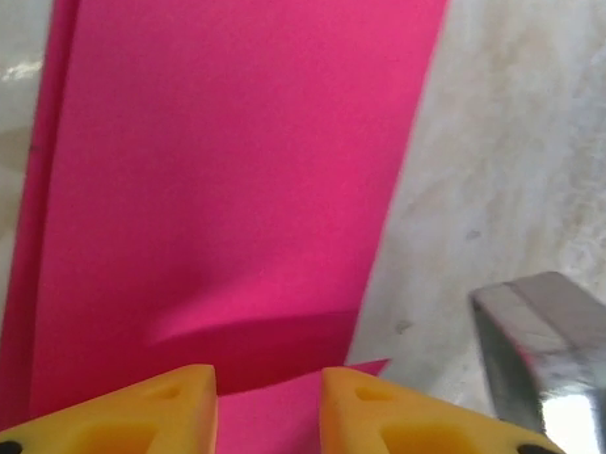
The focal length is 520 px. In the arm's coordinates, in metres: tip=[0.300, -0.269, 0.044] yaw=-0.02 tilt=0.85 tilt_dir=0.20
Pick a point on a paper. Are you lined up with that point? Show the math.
Paper: at (236, 120)
Going straight down, the gripper lands at: (191, 345)
Offset right in the image ≈ 0.013 m
Offset up in the image ≈ 0.045 m
Image right, in the arm's axes = (cos(yaw), sin(yaw)) = (cos(-0.02), sin(-0.02)) = (1.000, -0.020)
Image up, in the arm's axes = (-sin(yaw), cos(yaw)) = (0.020, 1.000)
Move = offset right × image right + offset up × image up = 0.013 × (1.000, -0.020) + 0.045 × (0.020, 1.000) = (0.014, 0.045) m
Goal = tip + move = (0.300, -0.269) + (0.014, 0.045) = (0.314, -0.224) m
Length of the move = √(0.014² + 0.045²) = 0.047 m
Lined up (within 0.02 m)? 0.047 ≥ 0.02, so no
